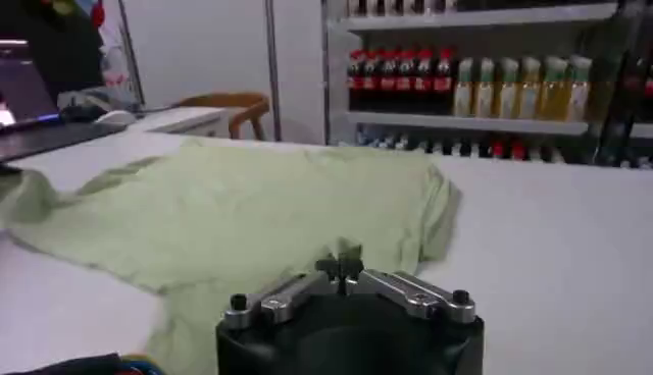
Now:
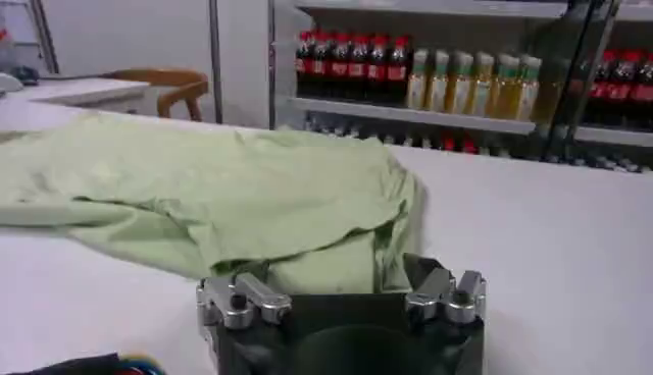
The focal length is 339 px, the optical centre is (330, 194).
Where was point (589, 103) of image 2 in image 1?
[644, 99]
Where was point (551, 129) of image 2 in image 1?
[604, 128]
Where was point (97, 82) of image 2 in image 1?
[189, 110]
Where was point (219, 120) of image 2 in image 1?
[278, 136]
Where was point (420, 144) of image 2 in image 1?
[469, 149]
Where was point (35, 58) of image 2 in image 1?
[128, 93]
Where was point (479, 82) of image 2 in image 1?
[525, 86]
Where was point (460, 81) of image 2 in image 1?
[506, 86]
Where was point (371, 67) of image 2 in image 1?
[418, 80]
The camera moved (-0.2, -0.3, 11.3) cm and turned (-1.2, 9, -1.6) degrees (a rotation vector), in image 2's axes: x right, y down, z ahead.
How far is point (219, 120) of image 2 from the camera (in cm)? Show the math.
Same point in image 1: (278, 136)
Lens distortion: small
Without the rotation = (278, 136) rotated by (1.2, -9, 1.6) degrees = (223, 124)
Parallax in x = 223 - 219 = 4 px, too small to triangulate
Depth by eye ≈ 208.9 cm
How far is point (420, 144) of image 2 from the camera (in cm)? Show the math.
Same point in image 1: (469, 149)
Lens distortion: small
Without the rotation = (469, 149) rotated by (1.2, -9, 1.6) degrees = (412, 147)
Parallax in x = 412 - 420 = -8 px, too small to triangulate
Depth by eye ≈ 138.9 cm
